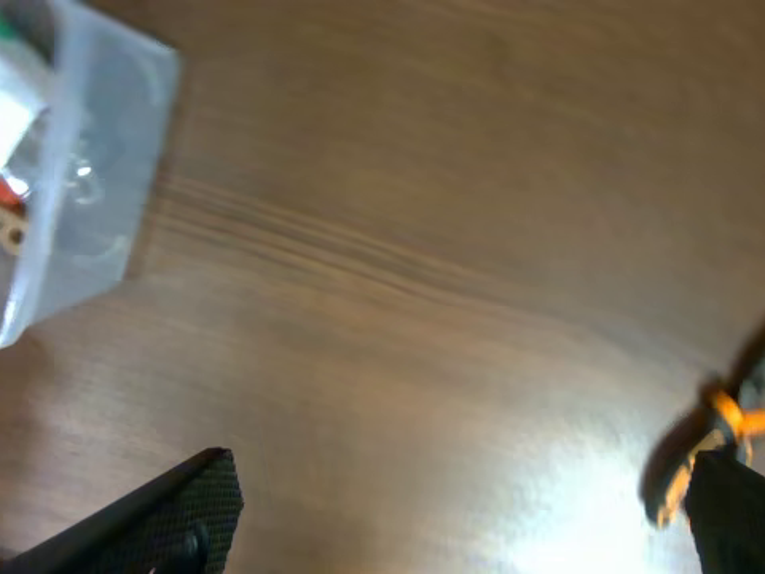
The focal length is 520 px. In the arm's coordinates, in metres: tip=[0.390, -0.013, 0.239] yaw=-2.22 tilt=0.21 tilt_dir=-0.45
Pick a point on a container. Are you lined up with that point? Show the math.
Container: pixel (117, 69)
Spot straight below the gripper: (476, 254)
Error right in the picture: about -0.185 m
Error up in the picture: about 0.105 m
Picture right, in the arm's axes = (cos(yaw), sin(yaw)) = (cos(-2.22), sin(-2.22)) = (-0.605, -0.797)
Picture up, in the arm's axes = (-sin(yaw), cos(yaw)) = (0.797, -0.605)
Move = error right * picture right + error up * picture up = -0.185 * (-0.605, -0.797) + 0.105 * (0.797, -0.605) = (0.196, 0.084) m
Target = tip + move = (0.390, -0.013) + (0.196, 0.084) = (0.586, 0.071) m
Distance to move = sqrt(0.196^2 + 0.084^2) = 0.213 m
Lined up (within 0.02 m)? 0.213 >= 0.02, so no
